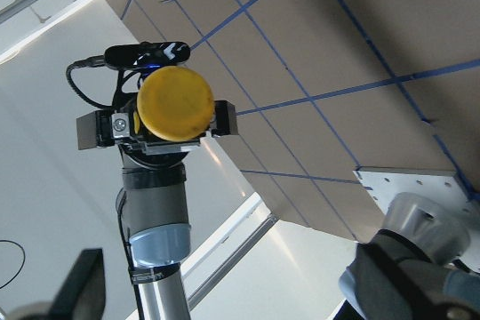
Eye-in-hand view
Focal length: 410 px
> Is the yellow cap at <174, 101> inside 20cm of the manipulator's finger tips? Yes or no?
yes
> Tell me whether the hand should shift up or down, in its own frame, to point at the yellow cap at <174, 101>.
up
